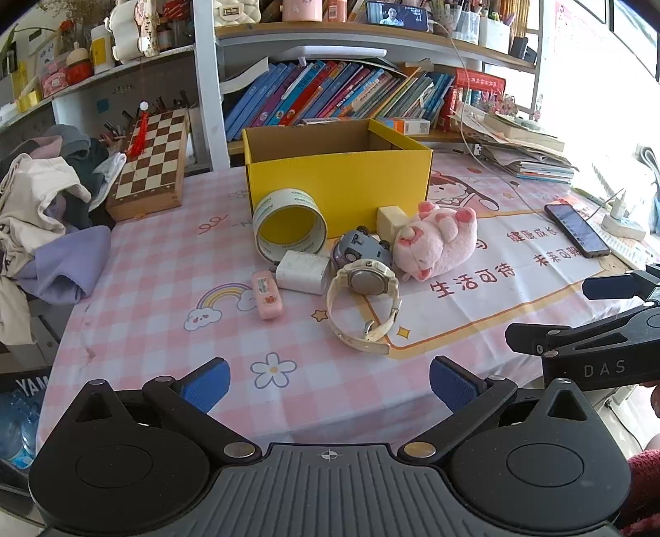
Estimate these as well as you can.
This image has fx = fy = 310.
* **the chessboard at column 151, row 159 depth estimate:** 48.6 cm.
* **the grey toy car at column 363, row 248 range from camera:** 31.7 cm.
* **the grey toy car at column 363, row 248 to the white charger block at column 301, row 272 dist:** 6.9 cm.
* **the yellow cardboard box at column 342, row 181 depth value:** 35.7 cm.
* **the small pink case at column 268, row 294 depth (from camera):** 30.0 cm.
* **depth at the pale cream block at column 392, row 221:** 36.9 cm.
